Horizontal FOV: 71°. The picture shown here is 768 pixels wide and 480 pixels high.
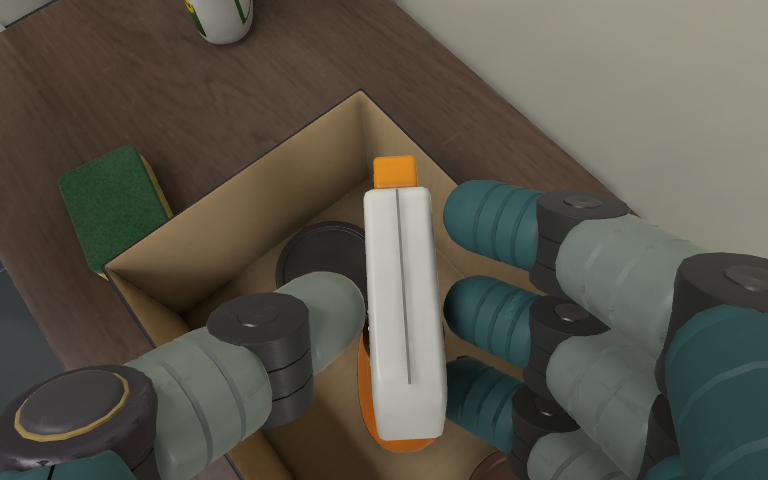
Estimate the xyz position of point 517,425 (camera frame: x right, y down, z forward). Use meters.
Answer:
(0.045, 0.063, 0.181)

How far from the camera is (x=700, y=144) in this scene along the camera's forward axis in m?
0.34

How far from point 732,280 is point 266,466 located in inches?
10.95

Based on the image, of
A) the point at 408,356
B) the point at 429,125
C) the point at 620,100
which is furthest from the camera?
the point at 429,125

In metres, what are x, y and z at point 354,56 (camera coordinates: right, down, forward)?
(-0.028, -0.173, 0.502)

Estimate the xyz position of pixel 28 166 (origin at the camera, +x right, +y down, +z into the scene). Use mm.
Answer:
(-310, -64, 465)

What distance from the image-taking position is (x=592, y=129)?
41.7 cm

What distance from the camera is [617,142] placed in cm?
40.3

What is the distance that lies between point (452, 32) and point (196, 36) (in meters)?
0.25

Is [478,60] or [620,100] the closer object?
[620,100]

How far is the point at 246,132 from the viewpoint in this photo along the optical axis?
1.551ft

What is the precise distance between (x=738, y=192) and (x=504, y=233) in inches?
10.39

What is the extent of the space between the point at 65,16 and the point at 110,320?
32.7 cm

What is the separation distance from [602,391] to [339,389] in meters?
0.26

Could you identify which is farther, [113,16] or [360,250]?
[113,16]

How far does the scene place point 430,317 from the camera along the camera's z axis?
0.17 meters

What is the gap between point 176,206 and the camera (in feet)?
1.46

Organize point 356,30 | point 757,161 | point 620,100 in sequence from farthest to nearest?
point 356,30, point 620,100, point 757,161

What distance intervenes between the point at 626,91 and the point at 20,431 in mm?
378

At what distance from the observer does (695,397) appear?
88 mm

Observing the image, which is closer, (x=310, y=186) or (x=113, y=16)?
(x=310, y=186)

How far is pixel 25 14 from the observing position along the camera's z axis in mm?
1639

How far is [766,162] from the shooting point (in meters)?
0.31
